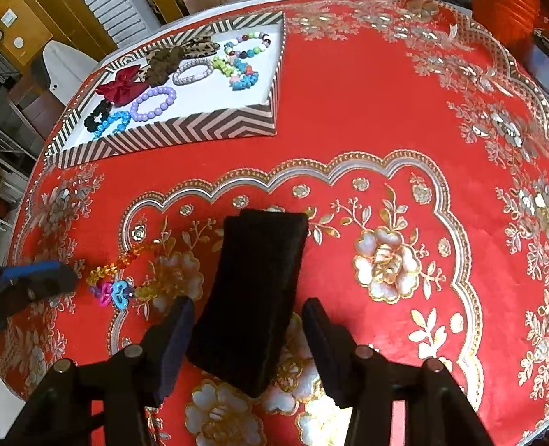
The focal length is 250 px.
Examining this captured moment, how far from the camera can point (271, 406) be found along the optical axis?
0.12 meters

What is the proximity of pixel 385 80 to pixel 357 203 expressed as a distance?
158 millimetres

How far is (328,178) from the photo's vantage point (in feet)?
0.59

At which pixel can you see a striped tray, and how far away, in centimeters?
[183,131], 20.4 centimeters

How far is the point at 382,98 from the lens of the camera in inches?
8.14

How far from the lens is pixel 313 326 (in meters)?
0.10

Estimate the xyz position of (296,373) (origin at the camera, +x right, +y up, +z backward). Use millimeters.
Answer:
(15, -89, -131)

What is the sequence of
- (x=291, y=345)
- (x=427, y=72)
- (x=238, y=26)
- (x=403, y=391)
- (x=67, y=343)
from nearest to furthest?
(x=403, y=391) < (x=291, y=345) < (x=67, y=343) < (x=427, y=72) < (x=238, y=26)

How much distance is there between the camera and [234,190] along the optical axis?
19.1 cm

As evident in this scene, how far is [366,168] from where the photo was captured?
178 millimetres

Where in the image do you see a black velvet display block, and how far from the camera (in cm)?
(252, 290), 13.1 cm

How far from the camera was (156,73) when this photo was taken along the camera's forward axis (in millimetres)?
278

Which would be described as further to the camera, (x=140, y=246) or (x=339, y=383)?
(x=140, y=246)

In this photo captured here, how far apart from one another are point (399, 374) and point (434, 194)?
13.9 cm

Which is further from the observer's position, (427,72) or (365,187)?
(427,72)

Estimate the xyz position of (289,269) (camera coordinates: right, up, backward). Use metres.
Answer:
(0.008, -0.025, -0.133)

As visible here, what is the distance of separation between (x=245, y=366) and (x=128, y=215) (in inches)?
6.66

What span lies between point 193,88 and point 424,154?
25.8 cm

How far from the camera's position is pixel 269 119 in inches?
7.33
